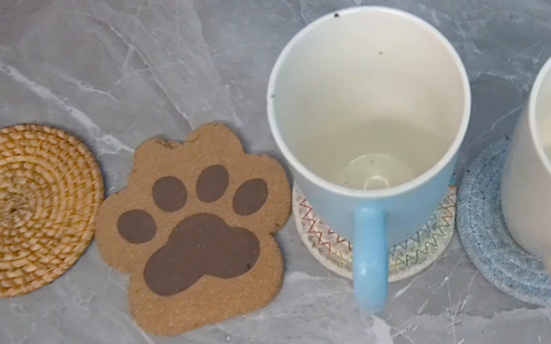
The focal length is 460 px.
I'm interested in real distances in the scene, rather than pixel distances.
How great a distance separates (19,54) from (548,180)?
1.196 ft

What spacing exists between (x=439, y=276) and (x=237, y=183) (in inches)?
5.37

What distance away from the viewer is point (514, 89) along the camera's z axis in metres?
0.30

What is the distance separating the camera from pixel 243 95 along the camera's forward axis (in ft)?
1.11

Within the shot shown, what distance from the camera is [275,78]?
199 mm

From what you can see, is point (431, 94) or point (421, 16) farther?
point (421, 16)

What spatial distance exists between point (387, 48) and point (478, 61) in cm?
13.3

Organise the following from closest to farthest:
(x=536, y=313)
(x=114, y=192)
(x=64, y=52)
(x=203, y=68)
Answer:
(x=536, y=313) → (x=114, y=192) → (x=203, y=68) → (x=64, y=52)

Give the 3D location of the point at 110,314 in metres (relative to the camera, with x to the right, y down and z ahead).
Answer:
(-0.093, 0.081, 0.296)

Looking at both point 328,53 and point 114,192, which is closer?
point 328,53

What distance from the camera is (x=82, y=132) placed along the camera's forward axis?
353 millimetres

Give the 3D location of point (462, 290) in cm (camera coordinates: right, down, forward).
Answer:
(11.0, 6.5, 25.0)

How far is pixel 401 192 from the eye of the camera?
0.17 meters

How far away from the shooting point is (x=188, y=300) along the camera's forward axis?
0.921ft

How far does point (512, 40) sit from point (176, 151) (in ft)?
0.79

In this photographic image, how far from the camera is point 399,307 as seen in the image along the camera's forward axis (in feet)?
0.84

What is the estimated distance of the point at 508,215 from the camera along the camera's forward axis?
0.728 ft

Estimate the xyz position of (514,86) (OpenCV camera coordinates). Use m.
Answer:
(0.164, -0.058, 0.296)

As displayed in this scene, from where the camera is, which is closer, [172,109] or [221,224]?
[221,224]

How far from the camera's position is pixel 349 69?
225 millimetres

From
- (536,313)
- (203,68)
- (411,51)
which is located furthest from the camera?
(203,68)

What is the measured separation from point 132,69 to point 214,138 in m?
0.08

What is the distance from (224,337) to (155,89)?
0.555ft
